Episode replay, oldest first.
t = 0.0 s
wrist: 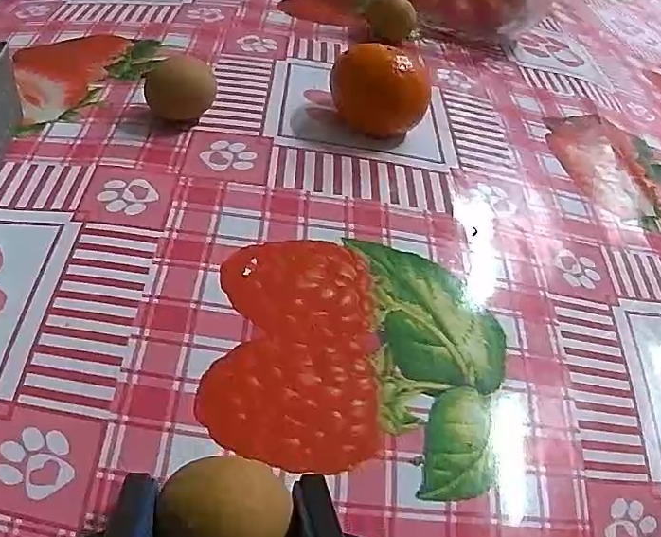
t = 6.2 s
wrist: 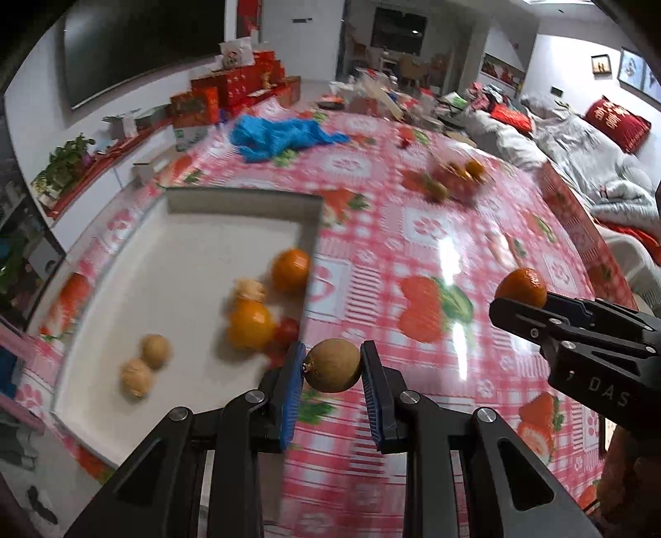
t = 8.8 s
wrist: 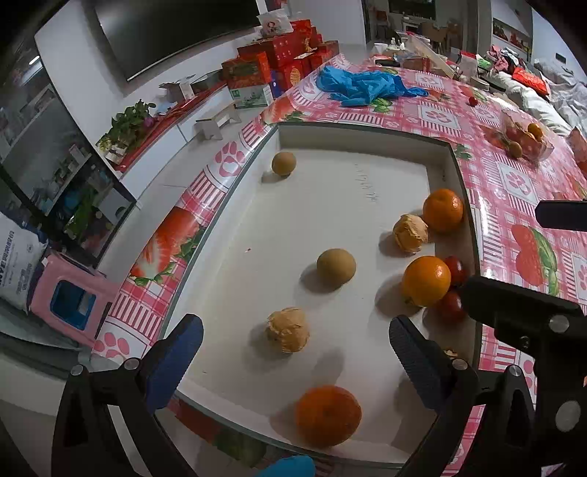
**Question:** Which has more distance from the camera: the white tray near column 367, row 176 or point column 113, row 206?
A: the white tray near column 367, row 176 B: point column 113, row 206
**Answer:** B

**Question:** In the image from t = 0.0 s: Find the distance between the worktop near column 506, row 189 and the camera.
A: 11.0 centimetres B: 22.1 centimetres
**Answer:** B

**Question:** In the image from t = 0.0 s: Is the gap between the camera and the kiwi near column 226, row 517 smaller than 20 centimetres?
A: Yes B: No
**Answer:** A

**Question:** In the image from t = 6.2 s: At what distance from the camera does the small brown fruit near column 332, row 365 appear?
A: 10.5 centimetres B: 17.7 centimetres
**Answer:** A

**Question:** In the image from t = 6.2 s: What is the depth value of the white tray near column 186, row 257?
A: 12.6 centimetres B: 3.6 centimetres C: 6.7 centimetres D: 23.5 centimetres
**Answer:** D

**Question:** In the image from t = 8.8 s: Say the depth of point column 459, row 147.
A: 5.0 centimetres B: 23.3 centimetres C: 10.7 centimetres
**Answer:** B

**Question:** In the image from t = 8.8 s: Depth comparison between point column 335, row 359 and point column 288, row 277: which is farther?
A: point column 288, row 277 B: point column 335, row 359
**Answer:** A

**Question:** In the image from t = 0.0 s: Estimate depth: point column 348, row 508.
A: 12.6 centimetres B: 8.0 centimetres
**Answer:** A

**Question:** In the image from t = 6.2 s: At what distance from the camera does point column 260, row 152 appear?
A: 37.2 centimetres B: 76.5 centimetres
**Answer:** A

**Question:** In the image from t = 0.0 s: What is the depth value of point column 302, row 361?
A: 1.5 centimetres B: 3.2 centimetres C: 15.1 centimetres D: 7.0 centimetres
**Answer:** C

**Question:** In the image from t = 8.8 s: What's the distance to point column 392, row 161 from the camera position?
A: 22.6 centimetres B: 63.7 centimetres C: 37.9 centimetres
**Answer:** A

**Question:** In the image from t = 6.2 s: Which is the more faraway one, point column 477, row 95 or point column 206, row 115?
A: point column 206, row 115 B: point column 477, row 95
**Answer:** B

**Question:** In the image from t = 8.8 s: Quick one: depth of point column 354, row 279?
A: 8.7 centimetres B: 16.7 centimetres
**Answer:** B

